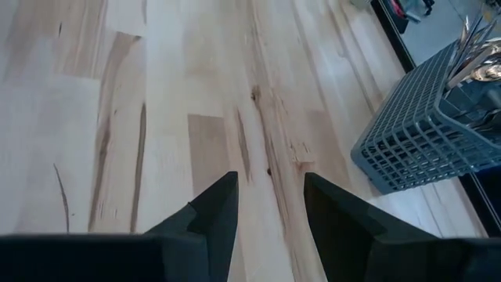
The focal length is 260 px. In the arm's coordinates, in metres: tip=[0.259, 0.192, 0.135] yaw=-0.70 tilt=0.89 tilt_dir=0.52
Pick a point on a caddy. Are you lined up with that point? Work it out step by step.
Caddy: at (423, 133)
Spot straight below the gripper: (193, 227)
Error right in the image ≈ 0.243 m
Error up in the image ≈ 0.109 m
Image right, in the arm's axes = (cos(yaw), sin(yaw)) = (cos(-0.70), sin(-0.70)) = (0.765, -0.644)
Image up, in the arm's axes = (-sin(yaw), cos(yaw)) = (0.644, 0.765)
Move = error right × image right + error up × image up = 0.243 × (0.765, -0.644) + 0.109 × (0.644, 0.765) = (0.256, -0.073) m
New position = tip + move = (0.259, 0.192) + (0.256, -0.073) = (0.515, 0.119) m
Distance to move = √(0.256² + (-0.073)²) = 0.266 m
Lined up (within 0.02 m)? 0.266 ≥ 0.02, so no
